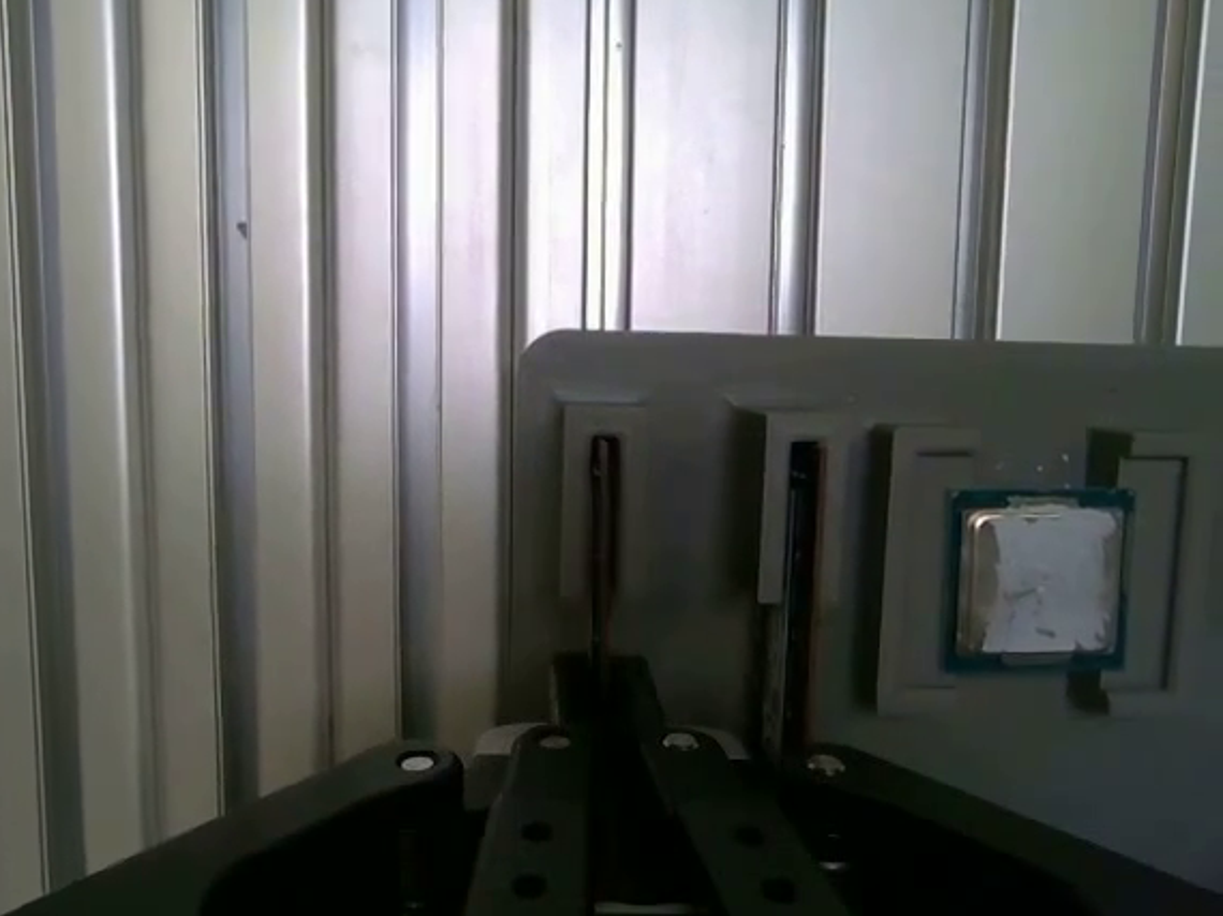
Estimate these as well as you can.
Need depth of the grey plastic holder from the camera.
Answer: Roughly 7 inches.
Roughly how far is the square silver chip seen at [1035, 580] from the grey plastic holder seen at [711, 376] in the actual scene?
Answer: Best guess: 3 inches.
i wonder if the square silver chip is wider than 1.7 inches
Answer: Nope
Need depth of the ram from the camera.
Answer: Looks like 6 inches.
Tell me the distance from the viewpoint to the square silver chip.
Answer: That's 6 inches.
